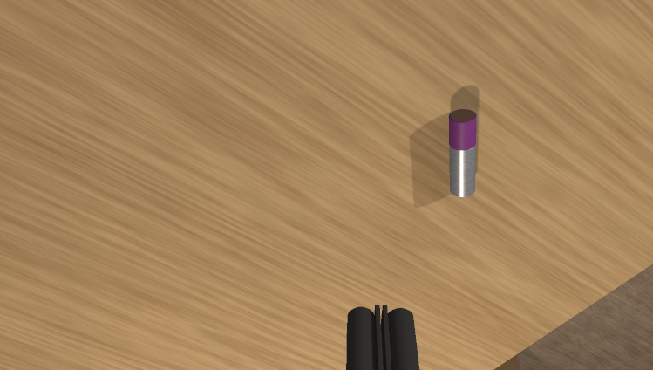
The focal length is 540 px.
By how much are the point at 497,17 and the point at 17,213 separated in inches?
11.91

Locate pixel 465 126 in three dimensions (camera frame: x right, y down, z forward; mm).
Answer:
(73, -30, 278)

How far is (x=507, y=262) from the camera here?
1.164 ft

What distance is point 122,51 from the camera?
0.272 metres

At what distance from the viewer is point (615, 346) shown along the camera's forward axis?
1.804m

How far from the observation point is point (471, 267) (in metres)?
0.358

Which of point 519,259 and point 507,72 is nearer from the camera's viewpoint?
point 507,72

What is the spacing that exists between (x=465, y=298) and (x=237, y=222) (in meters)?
0.168

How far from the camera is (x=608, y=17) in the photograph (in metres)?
0.257

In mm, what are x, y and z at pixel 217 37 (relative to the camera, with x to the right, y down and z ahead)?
(-54, -73, 267)

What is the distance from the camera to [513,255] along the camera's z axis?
0.351 metres

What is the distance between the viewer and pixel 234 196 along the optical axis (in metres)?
0.327

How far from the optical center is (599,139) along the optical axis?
11.69 inches

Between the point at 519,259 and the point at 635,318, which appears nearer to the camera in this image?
the point at 519,259

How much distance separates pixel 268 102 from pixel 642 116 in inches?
7.96

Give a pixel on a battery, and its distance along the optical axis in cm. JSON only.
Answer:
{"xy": [462, 152], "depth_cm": 28.7}

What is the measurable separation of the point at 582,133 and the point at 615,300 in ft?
5.316
